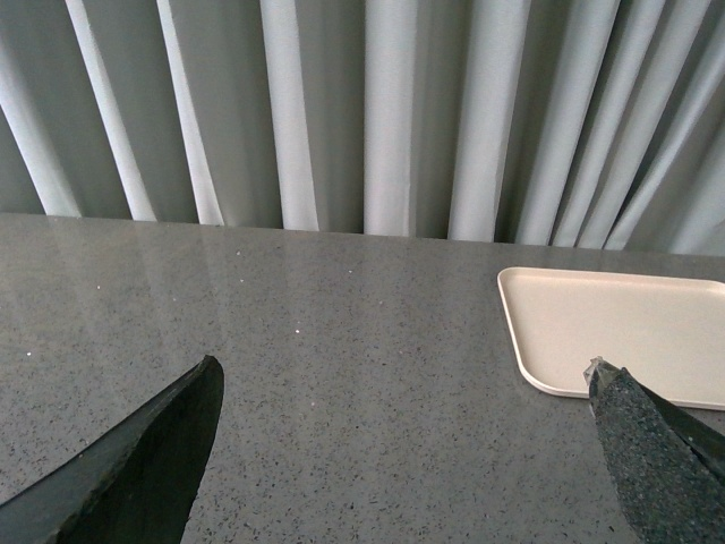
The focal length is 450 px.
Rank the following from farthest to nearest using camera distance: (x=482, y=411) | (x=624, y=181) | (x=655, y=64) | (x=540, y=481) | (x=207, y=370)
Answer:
1. (x=624, y=181)
2. (x=655, y=64)
3. (x=482, y=411)
4. (x=540, y=481)
5. (x=207, y=370)

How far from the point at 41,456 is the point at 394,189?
49.7cm

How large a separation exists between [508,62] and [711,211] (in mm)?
359

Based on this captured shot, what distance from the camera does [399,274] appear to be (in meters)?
0.598

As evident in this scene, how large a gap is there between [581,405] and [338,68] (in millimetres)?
490

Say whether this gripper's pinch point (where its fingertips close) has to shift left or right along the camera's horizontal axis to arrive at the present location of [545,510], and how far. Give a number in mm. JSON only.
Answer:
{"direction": "right", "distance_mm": 123}

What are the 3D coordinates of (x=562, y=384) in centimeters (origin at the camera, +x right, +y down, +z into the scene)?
(19.0, 10.0, 42.5)

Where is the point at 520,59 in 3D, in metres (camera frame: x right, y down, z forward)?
(0.186, -0.257, 0.526)

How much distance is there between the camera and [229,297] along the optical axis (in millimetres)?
546

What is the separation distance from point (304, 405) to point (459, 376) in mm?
150

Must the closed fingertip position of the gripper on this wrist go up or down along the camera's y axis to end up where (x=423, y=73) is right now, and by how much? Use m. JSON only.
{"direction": "up", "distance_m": 0.275}

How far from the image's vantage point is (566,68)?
53.2cm

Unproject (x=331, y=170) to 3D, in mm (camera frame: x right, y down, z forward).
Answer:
(-44, -159, 665)

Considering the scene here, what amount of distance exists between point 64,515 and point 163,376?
0.407 metres

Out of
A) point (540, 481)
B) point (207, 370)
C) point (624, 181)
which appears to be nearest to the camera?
point (207, 370)

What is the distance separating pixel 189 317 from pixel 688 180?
67.9 cm

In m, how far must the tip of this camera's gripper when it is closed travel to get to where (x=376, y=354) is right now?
0.362

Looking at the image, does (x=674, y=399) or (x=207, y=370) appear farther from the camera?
(x=674, y=399)

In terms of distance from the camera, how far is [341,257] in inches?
25.07

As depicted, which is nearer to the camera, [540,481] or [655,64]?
[540,481]

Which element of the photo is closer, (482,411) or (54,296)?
(482,411)

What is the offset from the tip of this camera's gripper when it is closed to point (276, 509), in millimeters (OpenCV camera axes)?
(-69, 142, 217)

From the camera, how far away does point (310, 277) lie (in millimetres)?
589

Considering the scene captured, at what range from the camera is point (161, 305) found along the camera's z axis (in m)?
0.533

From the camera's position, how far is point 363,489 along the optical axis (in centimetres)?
33.2

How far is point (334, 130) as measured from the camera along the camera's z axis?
636 millimetres

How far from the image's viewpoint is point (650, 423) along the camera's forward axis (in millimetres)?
79
